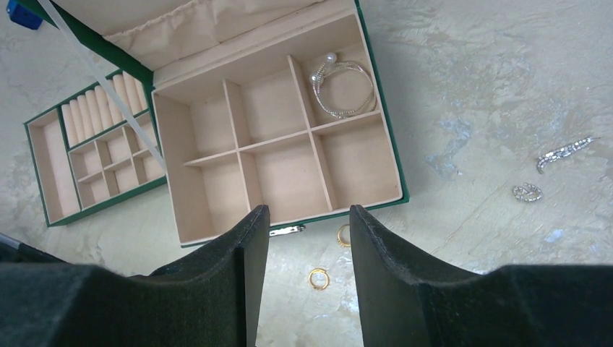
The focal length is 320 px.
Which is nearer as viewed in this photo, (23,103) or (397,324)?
(397,324)

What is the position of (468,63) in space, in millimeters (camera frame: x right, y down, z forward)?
(148, -109, 294)

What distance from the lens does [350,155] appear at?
321 mm

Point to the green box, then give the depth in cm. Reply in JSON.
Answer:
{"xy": [283, 170], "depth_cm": 34.3}

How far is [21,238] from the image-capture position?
476mm

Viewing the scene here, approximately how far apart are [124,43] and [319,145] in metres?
0.21

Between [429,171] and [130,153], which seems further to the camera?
[130,153]

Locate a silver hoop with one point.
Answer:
(344, 89)

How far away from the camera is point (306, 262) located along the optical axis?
339 mm

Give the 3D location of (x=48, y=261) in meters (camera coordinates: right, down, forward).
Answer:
(-0.387, 0.121, 0.454)

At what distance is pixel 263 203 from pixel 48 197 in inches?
13.10

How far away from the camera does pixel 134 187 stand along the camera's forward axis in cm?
38.7

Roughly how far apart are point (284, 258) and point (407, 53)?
250mm

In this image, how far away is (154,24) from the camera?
0.27 m

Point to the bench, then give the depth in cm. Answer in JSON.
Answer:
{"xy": [470, 87], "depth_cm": 29.3}

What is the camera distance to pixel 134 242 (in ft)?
1.35

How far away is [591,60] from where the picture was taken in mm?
266

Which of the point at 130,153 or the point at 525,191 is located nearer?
the point at 525,191

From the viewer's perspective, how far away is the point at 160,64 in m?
0.32

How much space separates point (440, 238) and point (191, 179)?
0.27m
